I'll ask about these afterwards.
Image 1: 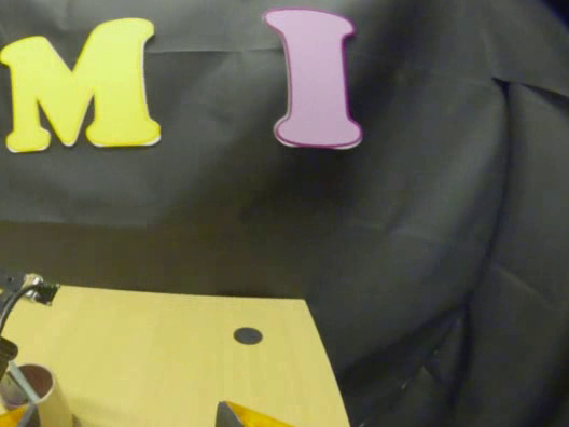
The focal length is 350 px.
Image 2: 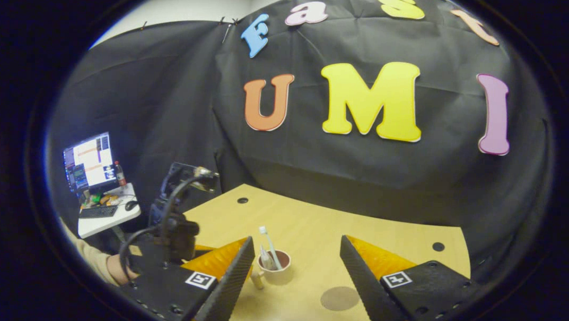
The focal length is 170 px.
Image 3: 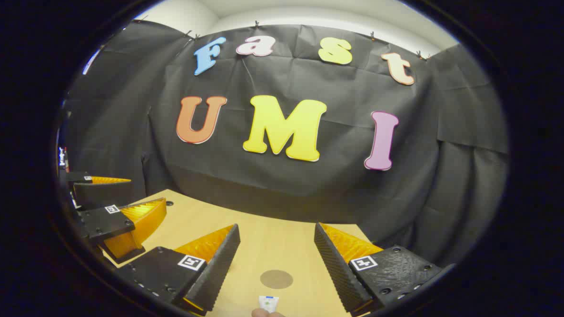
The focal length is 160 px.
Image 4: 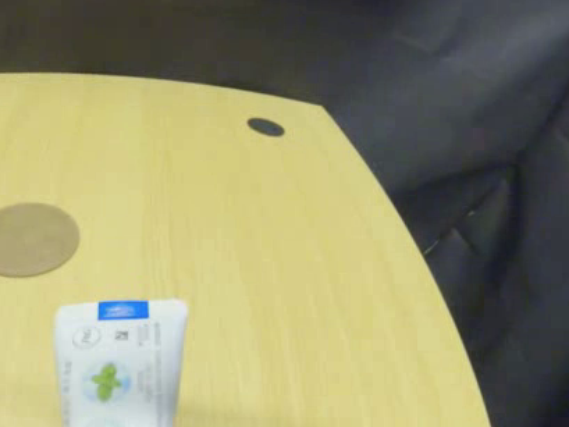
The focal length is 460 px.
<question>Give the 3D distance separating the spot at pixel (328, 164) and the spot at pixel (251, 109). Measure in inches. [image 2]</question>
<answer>21.0 inches</answer>
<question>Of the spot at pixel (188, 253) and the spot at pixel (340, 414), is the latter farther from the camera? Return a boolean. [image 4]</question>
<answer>False</answer>
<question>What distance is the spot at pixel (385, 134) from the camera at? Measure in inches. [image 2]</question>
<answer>19.3 inches</answer>
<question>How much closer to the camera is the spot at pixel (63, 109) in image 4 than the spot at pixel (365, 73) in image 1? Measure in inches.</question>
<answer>3.6 inches</answer>
